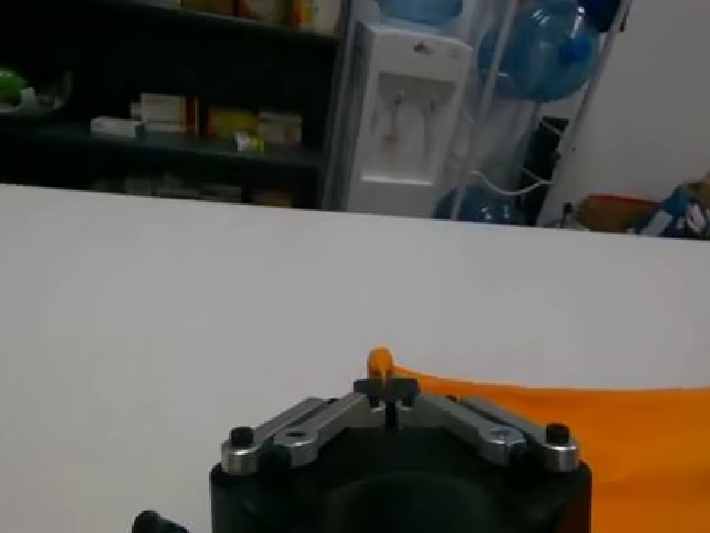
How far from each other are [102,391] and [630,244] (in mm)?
542

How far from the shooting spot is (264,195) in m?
1.796

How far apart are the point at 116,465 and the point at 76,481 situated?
0.056ft

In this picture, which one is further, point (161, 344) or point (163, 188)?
point (163, 188)

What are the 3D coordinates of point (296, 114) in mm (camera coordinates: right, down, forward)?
(-203, -534, 1679)

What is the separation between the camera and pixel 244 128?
1606 millimetres

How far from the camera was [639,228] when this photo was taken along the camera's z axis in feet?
6.635

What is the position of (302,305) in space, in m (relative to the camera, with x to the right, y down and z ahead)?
(-0.038, 0.029, 0.351)

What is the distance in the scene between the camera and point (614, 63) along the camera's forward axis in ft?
5.882

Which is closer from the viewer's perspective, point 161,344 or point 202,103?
point 161,344

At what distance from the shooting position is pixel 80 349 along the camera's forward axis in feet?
0.922

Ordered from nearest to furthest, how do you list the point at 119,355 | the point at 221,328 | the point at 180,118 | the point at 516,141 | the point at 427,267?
the point at 119,355 < the point at 221,328 < the point at 427,267 < the point at 180,118 < the point at 516,141

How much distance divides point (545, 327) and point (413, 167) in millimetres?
1208

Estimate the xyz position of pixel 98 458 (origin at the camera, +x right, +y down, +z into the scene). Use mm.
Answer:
(-122, 91, 225)

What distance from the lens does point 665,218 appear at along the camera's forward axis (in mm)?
1916

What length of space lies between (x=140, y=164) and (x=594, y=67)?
4.935 ft

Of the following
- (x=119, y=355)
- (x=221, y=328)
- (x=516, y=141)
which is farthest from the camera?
(x=516, y=141)

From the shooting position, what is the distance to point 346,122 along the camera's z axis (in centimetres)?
153.5

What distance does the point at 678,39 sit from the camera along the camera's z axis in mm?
1771

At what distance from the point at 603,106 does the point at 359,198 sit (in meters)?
1.113

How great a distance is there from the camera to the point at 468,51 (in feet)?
4.380

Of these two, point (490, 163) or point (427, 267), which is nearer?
point (427, 267)

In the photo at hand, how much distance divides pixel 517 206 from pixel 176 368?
5.547ft
